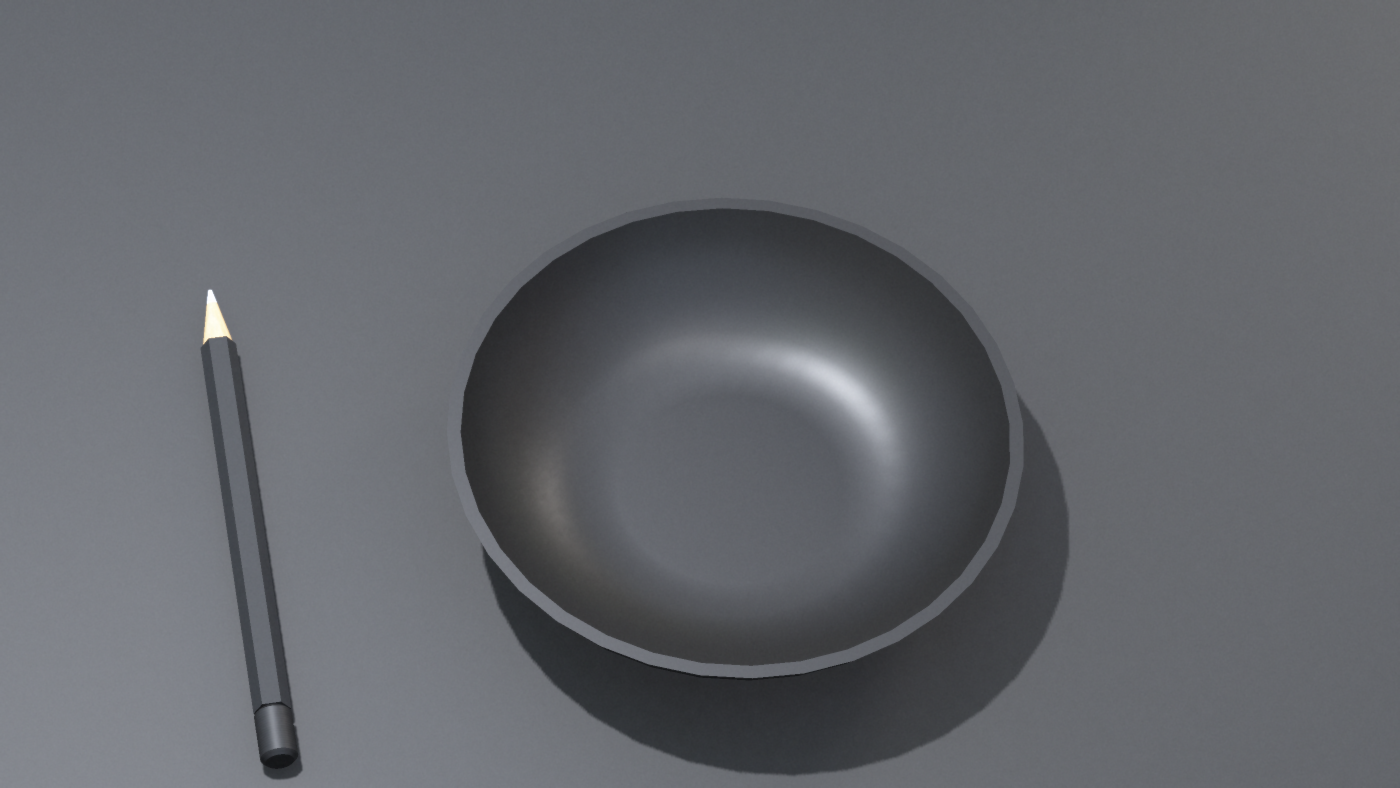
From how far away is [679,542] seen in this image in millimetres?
890

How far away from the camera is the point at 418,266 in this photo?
0.934m

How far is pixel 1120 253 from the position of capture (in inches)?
37.24

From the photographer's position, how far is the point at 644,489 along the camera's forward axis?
0.897 metres

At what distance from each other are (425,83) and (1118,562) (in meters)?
0.206

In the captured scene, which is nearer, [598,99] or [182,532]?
[182,532]

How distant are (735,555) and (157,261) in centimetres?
15.5

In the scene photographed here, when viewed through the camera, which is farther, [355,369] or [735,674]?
[355,369]

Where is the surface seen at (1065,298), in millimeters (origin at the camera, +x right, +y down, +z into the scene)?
(85, -22, 938)

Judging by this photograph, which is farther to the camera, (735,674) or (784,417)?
(784,417)

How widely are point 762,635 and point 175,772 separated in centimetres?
13.0

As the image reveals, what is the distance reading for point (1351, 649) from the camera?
88.7 centimetres

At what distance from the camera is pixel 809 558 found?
0.889 metres

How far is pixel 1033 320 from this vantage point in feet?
3.063

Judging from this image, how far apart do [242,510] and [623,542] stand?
84mm

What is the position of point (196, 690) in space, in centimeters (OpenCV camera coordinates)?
(-10.9, 6.4, 86.7)

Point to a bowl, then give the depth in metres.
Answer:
(735,438), 0.906 metres

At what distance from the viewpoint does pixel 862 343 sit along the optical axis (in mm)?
914
